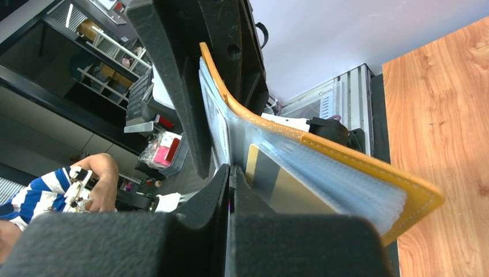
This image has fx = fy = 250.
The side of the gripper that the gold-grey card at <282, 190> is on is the right.
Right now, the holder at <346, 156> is 70 millimetres from the gripper tips.
